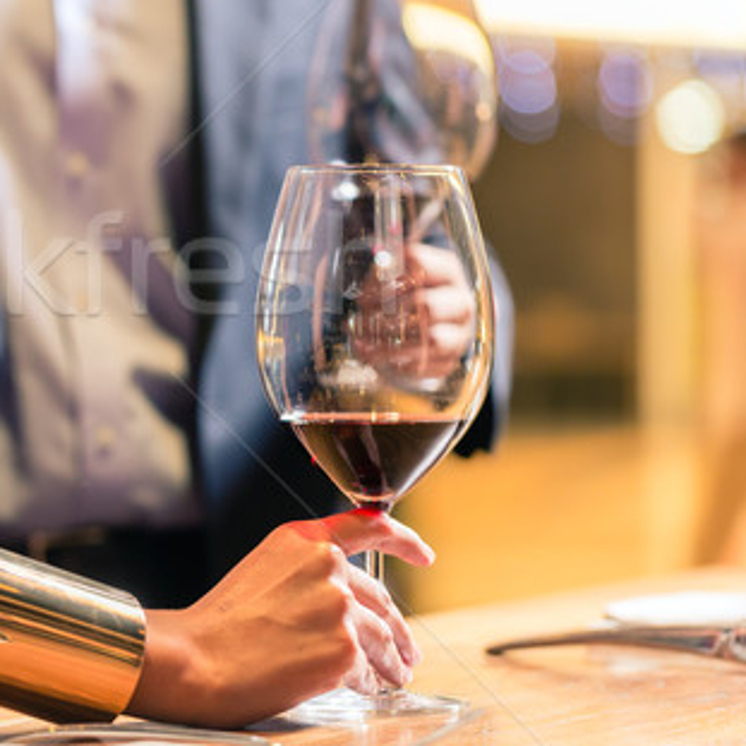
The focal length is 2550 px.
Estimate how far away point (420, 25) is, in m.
1.47
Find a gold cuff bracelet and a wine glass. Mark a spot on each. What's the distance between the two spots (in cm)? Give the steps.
Gold cuff bracelet: pixel (49, 644), depth ≈ 98.1 cm
Wine glass: pixel (373, 341), depth ≈ 98.8 cm
Offset in the image plane ≈ 17.1 cm
Depth offset = 98.8 - 98.1 = 0.7 cm
Straight-line distance = sqrt(offset in the image plane^2 + depth offset^2) = sqrt(17.1^2 + 0.7^2) = 17.1 cm
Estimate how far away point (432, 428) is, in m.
1.00
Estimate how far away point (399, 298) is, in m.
0.99
